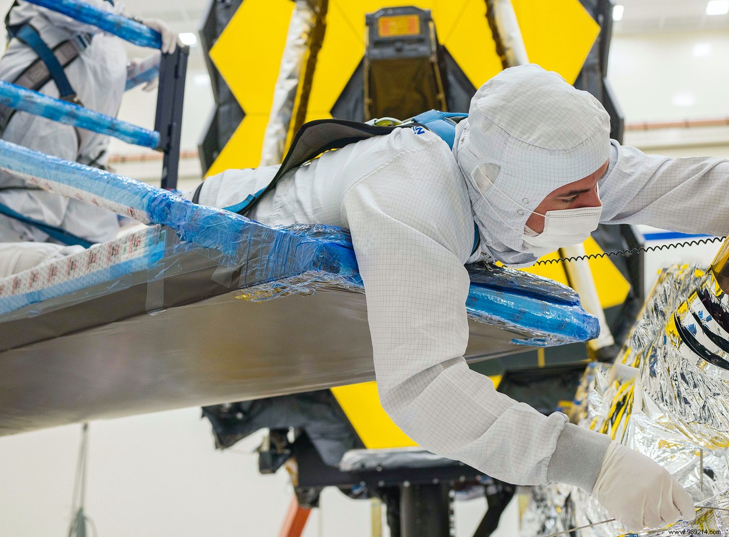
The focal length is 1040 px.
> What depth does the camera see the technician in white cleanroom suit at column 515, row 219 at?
About 154.0 centimeters.
